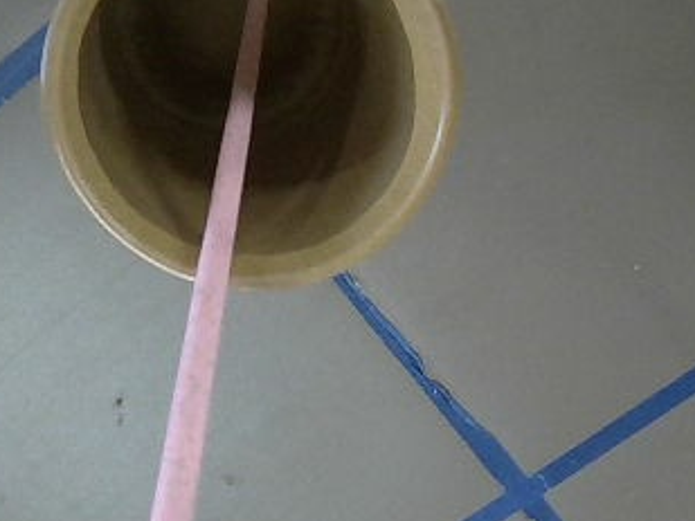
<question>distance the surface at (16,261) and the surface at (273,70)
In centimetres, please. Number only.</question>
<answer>10.6</answer>
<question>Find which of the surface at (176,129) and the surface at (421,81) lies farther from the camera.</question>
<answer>surface at (176,129)</answer>
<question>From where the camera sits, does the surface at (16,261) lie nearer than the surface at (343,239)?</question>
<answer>no</answer>
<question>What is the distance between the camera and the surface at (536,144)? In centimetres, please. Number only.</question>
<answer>35.1</answer>
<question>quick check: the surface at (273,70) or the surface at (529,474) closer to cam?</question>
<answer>surface at (273,70)</answer>
